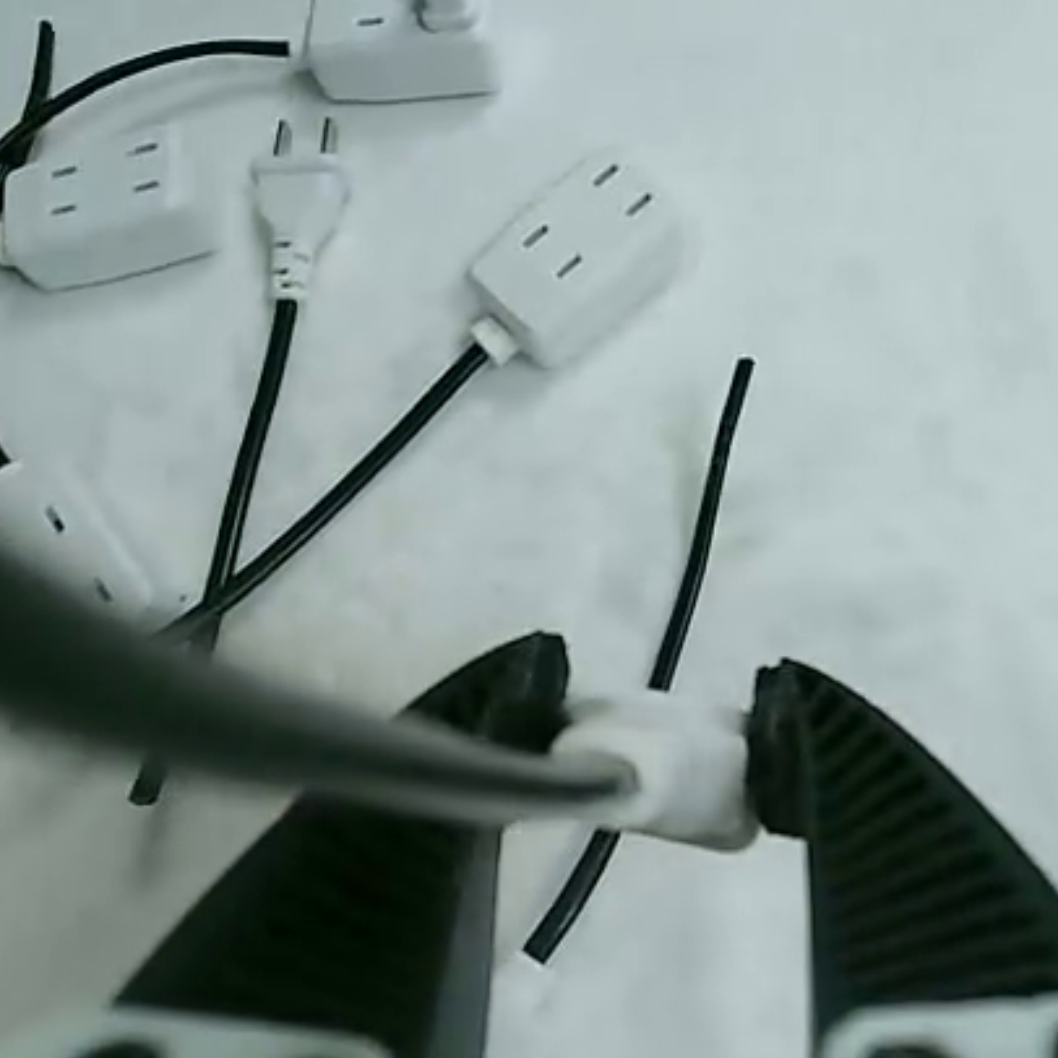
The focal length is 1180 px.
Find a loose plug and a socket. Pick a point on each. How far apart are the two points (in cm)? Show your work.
Loose plug: at (290, 194), depth ≈ 29.4 cm
Socket: at (405, 35), depth ≈ 29.2 cm
Gap across the image ≈ 4.8 cm
Depth gap = 29.4 - 29.2 = 0.2 cm
Distance = √(gap across the image² + depth gap²) = √(4.8² + 0.2²) = 4.8 cm
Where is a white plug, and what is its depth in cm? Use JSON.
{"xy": [673, 770], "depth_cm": 12.5}
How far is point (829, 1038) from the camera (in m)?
0.08
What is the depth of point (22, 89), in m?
0.33
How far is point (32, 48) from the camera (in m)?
0.34
